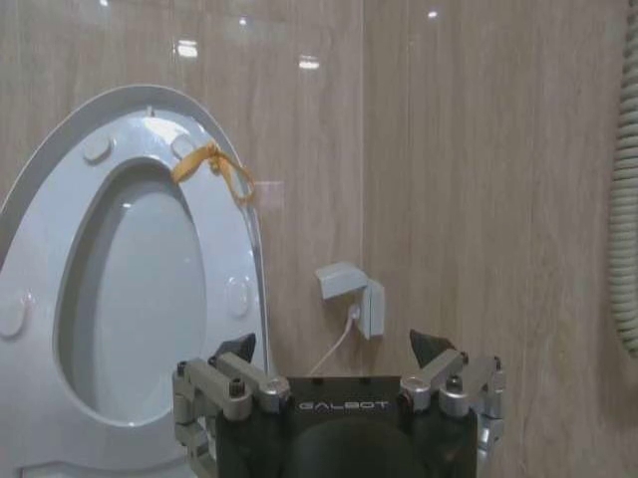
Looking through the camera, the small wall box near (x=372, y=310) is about 75.2 cm away.
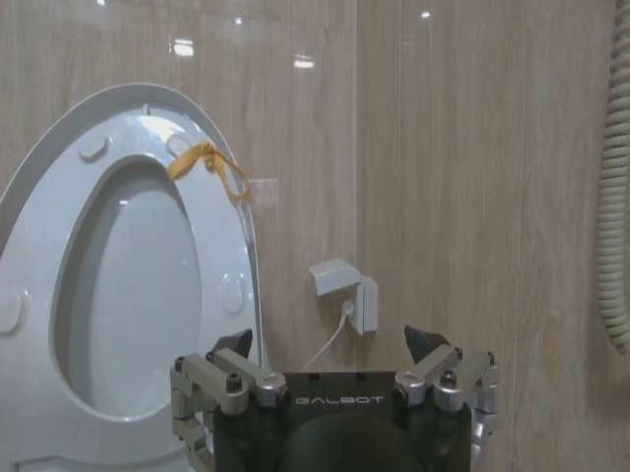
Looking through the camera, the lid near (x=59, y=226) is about 47.4 cm away.
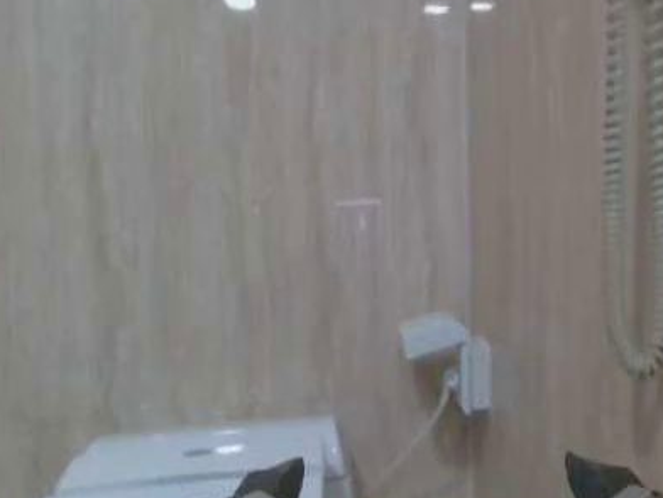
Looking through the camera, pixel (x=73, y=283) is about 94.0 cm away.
